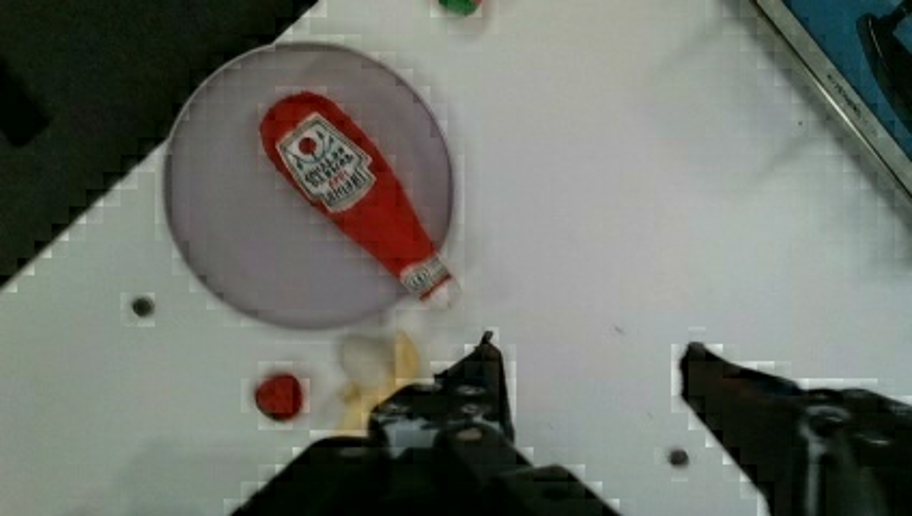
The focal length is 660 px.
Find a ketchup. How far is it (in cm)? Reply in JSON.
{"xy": [355, 198], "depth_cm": 53.1}
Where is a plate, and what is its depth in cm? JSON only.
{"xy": [216, 235], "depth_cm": 56.4}
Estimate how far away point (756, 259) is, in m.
0.587
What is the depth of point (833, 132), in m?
0.589
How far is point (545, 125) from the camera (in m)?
0.588
